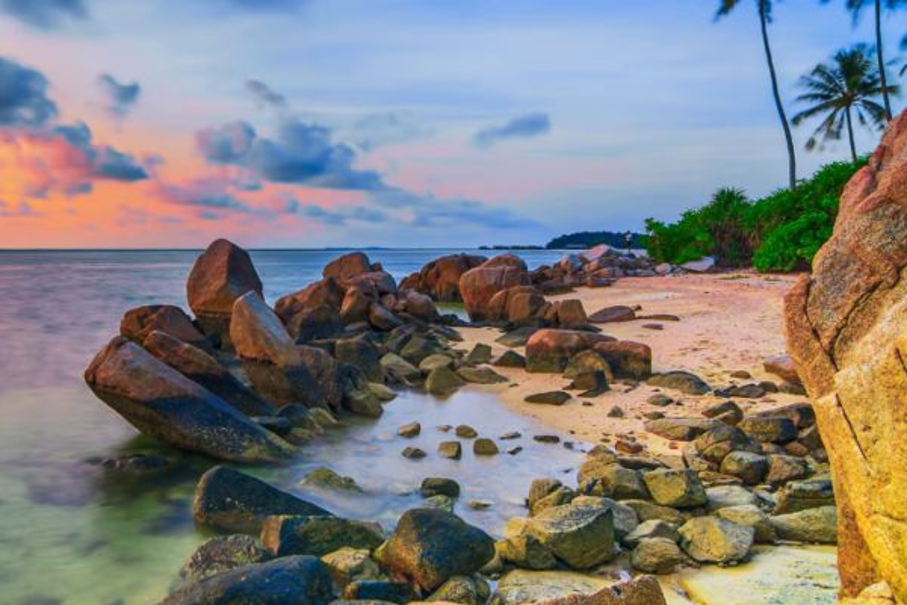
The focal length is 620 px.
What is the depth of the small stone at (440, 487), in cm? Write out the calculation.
Edge pixels: (419, 487), (460, 488)
Real size ≈ 35.1 cm
Size in pixels = √((460 - 419)² + (488 - 487)²) = 41 px
Depth = focal length · real size / size in pixels = 620 · 35.1 / 41 = 530.8 cm
